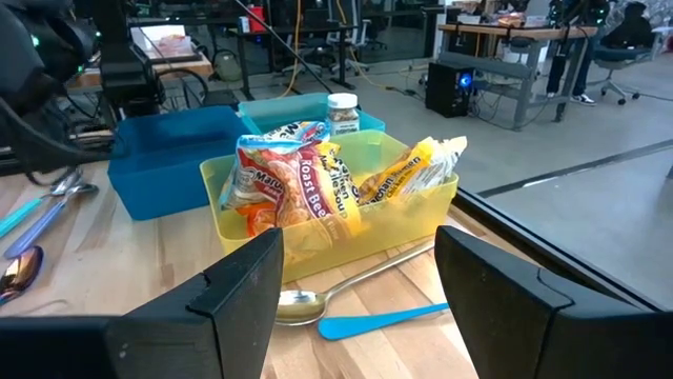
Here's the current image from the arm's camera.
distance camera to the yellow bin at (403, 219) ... 35 centimetres
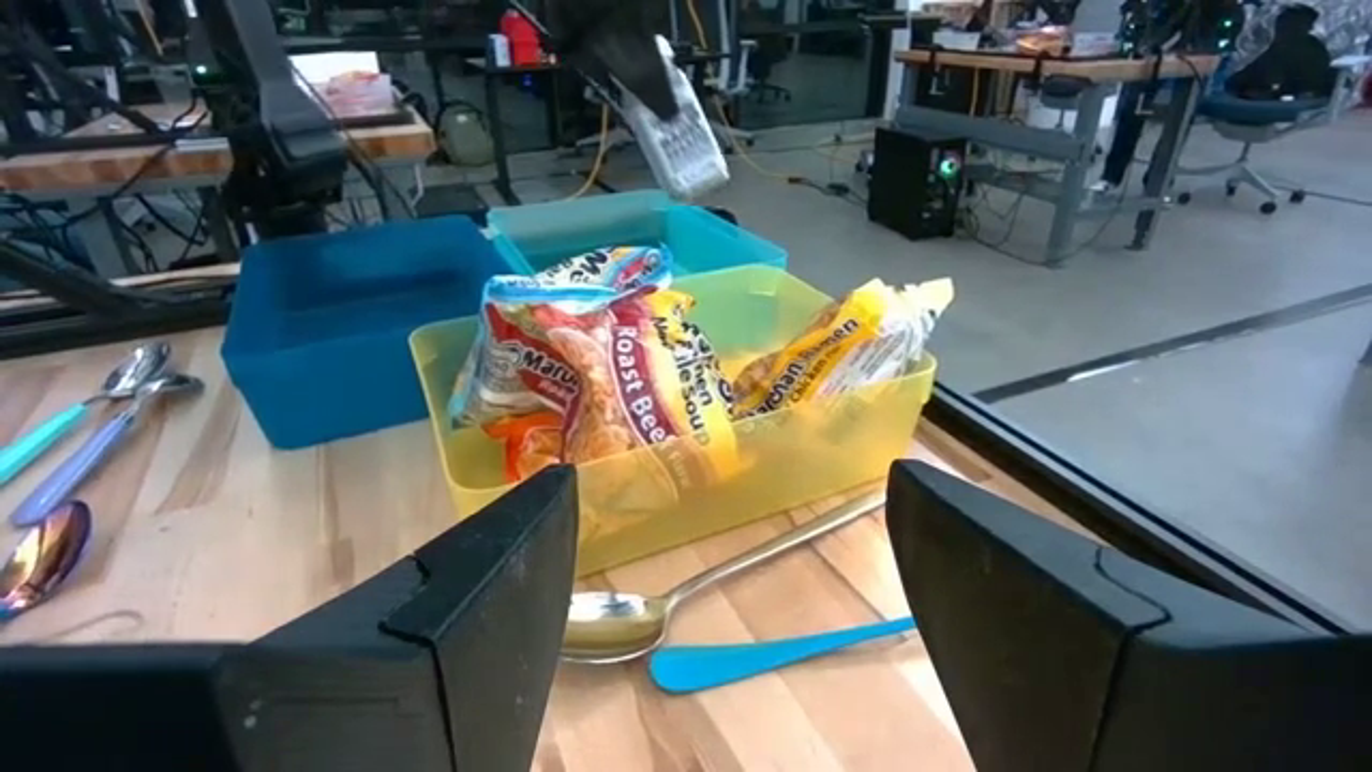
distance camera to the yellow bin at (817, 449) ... 34 centimetres
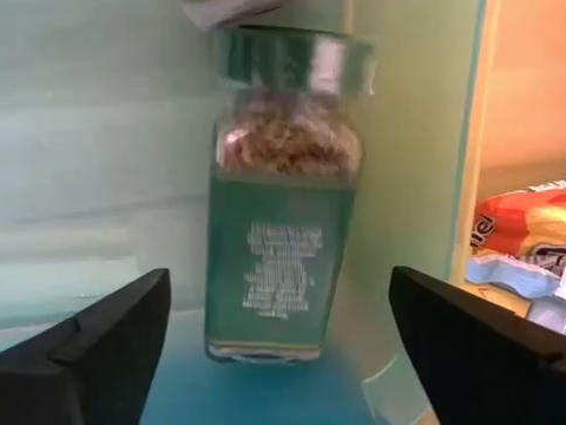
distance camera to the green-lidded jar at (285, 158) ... 11 centimetres
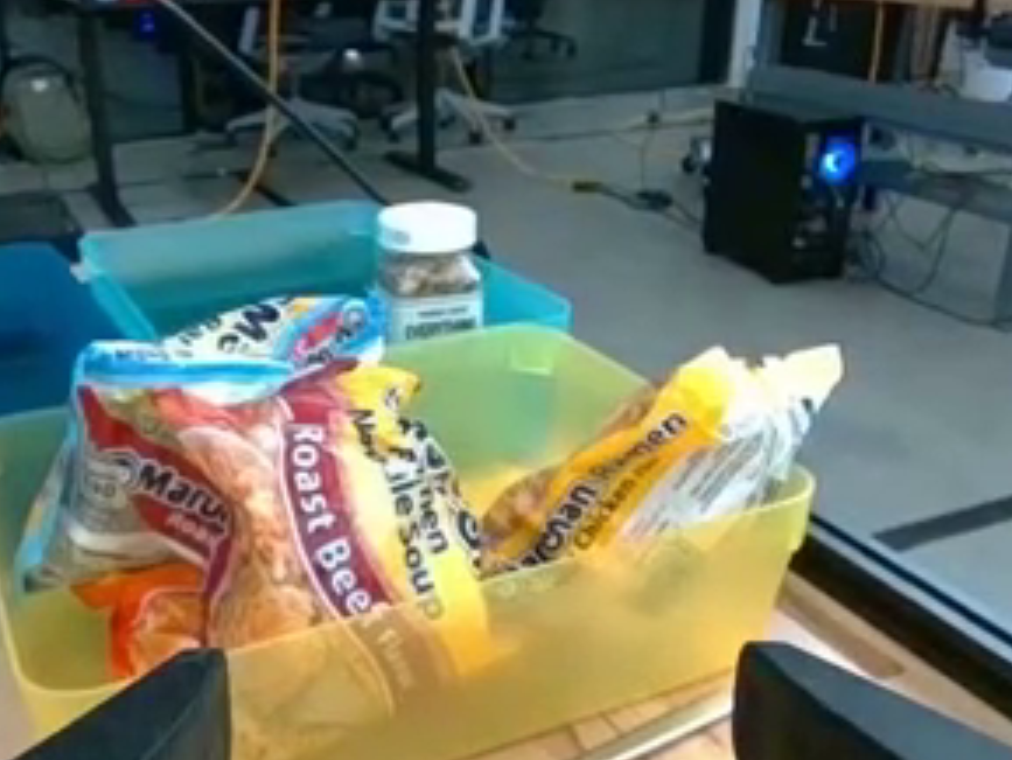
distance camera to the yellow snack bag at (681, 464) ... 33 centimetres
